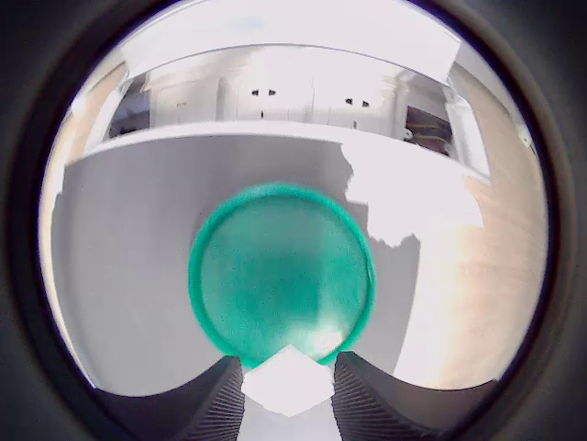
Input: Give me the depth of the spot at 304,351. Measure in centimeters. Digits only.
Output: 10.8
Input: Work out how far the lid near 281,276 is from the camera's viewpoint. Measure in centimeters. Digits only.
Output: 11.1
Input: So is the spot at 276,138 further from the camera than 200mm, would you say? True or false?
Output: False.
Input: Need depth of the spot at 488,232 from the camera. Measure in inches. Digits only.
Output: 4.5
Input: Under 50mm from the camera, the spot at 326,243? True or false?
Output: False.
